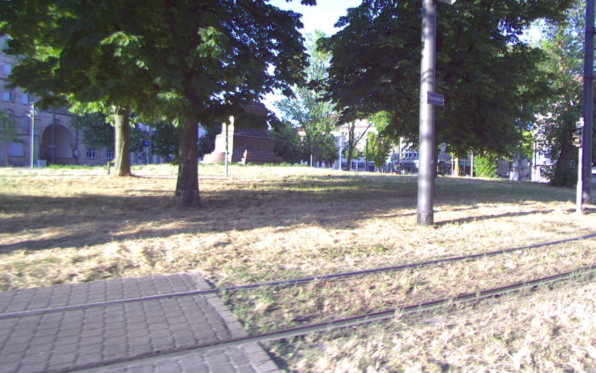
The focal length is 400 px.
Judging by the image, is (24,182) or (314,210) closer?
(314,210)

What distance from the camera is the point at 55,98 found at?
9.36m

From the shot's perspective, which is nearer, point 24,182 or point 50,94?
point 50,94

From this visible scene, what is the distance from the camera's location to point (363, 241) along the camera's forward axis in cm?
740

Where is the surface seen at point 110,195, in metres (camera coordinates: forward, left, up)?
(11.33, 5.07, -0.22)

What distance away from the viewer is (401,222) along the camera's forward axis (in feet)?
30.3

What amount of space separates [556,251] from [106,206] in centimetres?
926

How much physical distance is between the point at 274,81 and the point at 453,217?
559cm

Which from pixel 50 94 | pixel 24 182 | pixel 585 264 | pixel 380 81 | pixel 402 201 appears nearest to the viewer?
pixel 585 264

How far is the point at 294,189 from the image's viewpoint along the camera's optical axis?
14653mm

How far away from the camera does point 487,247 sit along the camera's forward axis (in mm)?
7390

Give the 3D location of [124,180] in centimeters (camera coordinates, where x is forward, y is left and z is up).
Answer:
(1518, 634, 23)

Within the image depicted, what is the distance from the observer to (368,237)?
755 centimetres

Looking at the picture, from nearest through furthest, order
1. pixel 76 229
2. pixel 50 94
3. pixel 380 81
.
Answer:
pixel 76 229
pixel 50 94
pixel 380 81

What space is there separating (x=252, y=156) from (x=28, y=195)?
26.3 meters

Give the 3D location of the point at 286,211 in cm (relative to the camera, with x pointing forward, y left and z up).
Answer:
(1000, 28, -58)

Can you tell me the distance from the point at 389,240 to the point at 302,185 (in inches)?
365

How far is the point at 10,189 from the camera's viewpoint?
1155 cm

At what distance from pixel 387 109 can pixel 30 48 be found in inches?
345

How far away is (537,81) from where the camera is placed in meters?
14.9

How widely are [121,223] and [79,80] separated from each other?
11.3 ft

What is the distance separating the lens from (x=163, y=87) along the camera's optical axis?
26.0 feet

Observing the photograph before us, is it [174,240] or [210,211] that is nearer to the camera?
[174,240]
